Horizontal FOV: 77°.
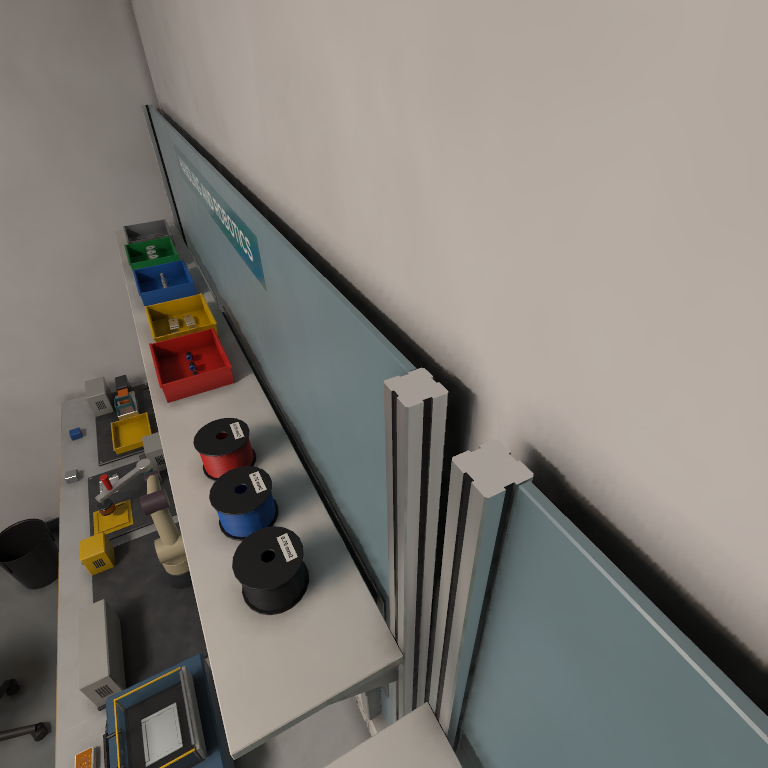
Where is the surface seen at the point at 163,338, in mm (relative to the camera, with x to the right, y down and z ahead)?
(-550, -113, 1193)

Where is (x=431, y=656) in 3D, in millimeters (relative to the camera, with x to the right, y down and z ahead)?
(77, 440, 773)

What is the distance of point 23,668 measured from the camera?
205.6 cm

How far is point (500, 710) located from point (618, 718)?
0.660ft

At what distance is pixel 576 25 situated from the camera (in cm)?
22.6

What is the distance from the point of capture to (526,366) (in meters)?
0.335

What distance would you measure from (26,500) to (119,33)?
7.110 ft

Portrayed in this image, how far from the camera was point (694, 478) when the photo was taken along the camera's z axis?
9.56 inches

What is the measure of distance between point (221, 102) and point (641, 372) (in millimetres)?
952

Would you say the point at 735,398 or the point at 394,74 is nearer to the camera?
the point at 735,398

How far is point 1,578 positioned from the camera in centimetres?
239.2

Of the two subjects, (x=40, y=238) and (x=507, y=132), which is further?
(x=40, y=238)

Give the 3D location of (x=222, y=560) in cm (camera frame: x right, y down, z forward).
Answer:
(-25.3, 27.7, 74.9)

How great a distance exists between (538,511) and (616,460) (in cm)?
5.6

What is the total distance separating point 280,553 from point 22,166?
1.876 metres

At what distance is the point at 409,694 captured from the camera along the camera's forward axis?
725mm

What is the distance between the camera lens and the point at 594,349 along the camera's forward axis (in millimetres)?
276

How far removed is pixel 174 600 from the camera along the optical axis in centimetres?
143.7

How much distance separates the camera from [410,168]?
391mm

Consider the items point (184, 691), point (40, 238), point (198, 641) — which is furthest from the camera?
point (40, 238)

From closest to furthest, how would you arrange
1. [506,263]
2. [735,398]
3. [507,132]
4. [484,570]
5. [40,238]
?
[735,398] → [507,132] → [506,263] → [484,570] → [40,238]

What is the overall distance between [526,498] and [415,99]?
11.71 inches

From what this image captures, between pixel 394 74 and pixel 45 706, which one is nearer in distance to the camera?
pixel 394 74
